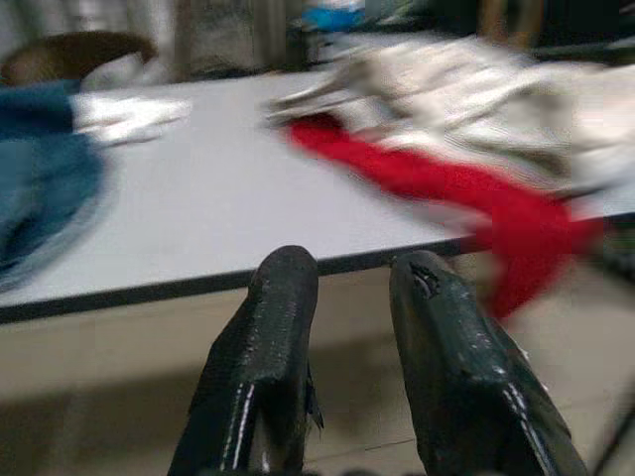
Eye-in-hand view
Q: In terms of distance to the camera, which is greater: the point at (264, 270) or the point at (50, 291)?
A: point at (50, 291)
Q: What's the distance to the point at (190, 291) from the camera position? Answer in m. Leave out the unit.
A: 0.255
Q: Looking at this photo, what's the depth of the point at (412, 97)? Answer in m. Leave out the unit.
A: 0.461
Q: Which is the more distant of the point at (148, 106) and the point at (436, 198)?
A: point at (148, 106)
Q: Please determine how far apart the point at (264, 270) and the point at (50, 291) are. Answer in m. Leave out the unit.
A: 0.219
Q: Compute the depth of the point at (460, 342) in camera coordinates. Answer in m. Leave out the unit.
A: 0.062
